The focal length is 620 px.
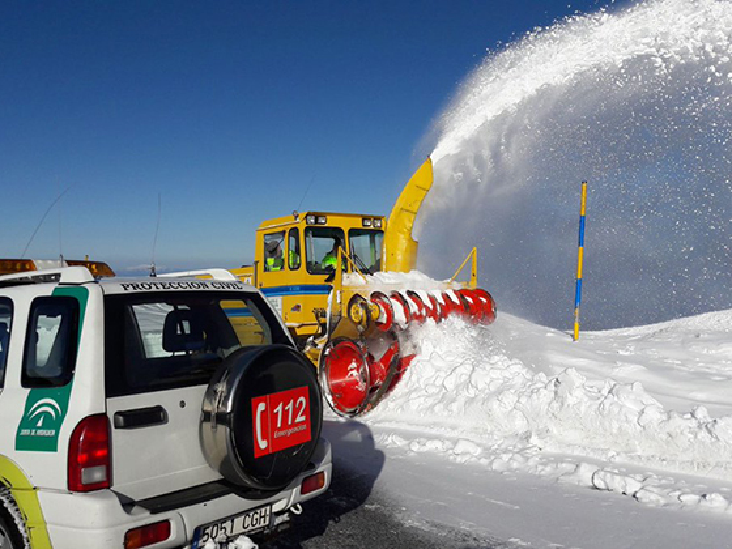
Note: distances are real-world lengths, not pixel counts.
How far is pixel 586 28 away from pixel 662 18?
1.31 meters

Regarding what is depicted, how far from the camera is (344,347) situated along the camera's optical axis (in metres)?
8.19

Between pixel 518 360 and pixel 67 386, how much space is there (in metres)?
6.50

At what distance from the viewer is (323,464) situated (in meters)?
3.90

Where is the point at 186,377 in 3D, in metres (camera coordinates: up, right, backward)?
(-0.56, -0.97, -3.35)

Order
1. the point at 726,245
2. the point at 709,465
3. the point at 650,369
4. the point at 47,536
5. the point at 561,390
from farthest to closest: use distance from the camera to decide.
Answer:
1. the point at 726,245
2. the point at 650,369
3. the point at 561,390
4. the point at 709,465
5. the point at 47,536

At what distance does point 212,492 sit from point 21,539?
93 centimetres

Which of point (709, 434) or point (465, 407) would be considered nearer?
point (709, 434)

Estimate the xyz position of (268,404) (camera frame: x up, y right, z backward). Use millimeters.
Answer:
(-709, -531, -3379)

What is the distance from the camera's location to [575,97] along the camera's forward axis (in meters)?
11.8

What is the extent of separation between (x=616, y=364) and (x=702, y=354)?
74.0 inches

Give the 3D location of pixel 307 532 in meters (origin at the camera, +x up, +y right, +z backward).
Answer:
(-1.85, -0.42, -4.45)

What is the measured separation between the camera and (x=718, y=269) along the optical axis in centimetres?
1758

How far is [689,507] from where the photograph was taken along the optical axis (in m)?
4.60

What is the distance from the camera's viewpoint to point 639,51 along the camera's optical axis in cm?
1164

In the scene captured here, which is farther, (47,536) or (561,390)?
(561,390)

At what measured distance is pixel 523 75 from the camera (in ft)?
39.6

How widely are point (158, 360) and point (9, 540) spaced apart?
1134mm

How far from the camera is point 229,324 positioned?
394cm

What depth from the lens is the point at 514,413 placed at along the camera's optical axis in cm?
668

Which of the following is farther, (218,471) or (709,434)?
(709,434)

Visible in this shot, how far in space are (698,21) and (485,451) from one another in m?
9.67

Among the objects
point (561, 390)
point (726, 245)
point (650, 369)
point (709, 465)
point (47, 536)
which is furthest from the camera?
point (726, 245)
